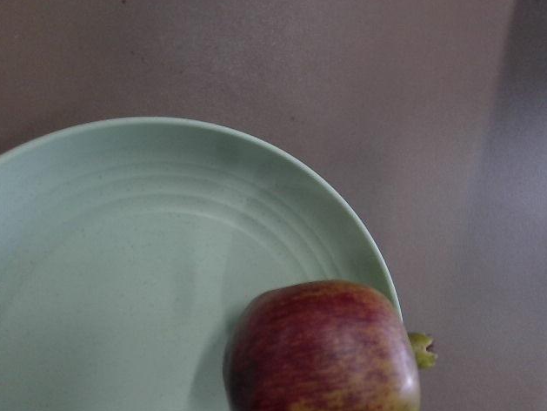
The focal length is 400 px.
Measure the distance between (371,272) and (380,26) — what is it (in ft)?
0.466

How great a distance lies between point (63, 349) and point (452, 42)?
0.272m

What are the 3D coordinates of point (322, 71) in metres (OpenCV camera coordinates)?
(0.027, -0.074, 0.223)

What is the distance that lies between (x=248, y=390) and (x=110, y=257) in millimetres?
92

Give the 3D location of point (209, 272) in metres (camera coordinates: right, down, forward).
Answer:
(-0.032, 0.033, 0.200)

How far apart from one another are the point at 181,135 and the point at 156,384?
0.118m

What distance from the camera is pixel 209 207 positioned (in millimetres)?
200

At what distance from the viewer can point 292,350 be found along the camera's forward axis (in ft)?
0.450

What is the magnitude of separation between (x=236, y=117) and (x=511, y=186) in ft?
0.595

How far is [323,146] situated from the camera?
0.731 ft

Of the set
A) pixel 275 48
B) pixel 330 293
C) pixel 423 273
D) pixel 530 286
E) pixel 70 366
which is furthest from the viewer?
pixel 530 286

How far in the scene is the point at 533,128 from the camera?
262 mm

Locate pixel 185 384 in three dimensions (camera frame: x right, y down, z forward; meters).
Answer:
(-0.043, 0.087, 0.196)

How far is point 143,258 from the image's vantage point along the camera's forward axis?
0.192m

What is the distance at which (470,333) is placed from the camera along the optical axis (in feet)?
0.809

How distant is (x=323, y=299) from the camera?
147mm

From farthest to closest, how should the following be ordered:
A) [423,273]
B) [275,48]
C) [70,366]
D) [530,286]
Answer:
[530,286] > [423,273] > [275,48] > [70,366]

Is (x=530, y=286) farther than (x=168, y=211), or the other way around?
(x=530, y=286)

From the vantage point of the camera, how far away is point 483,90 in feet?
0.828

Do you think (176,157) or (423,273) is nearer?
(176,157)

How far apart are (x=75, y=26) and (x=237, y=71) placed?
0.262ft

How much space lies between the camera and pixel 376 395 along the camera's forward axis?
0.445ft

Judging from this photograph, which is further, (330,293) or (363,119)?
(363,119)
